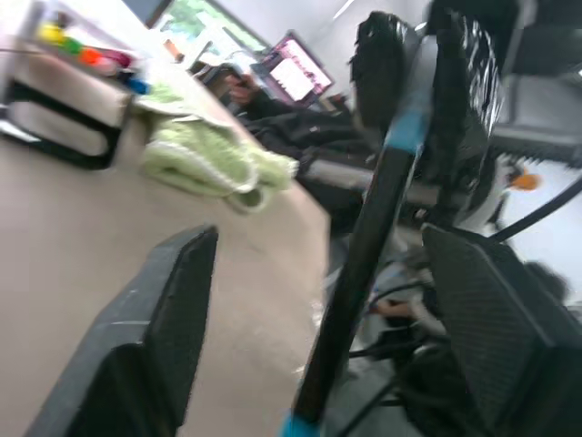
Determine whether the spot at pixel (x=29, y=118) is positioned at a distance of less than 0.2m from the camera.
nope

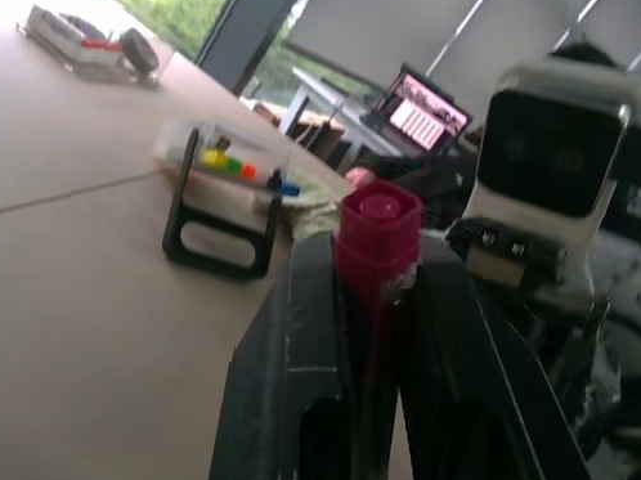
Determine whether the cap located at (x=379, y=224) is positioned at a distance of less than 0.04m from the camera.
nope

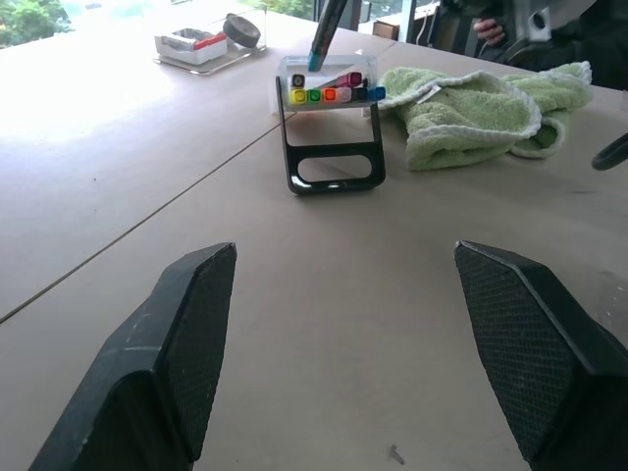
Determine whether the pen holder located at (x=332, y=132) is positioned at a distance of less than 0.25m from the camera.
nope

